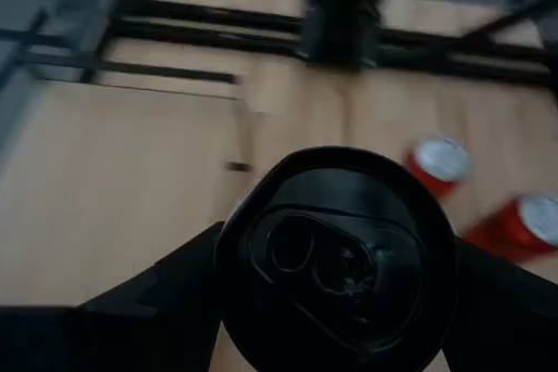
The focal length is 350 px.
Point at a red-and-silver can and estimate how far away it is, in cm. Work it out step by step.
Position in the image: (528, 230)
Endpoints: (508, 201), (528, 259)
Size in the image = √((528 - 508)² + (259 - 201)²) = 61 px
Real size ≈ 6.2 cm
Depth = focal length × real size / size in the image = 350 × 6.2 / 61 = 35.6 cm
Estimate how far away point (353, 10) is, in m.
0.488
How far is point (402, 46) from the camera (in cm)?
57.5
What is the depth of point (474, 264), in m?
0.077
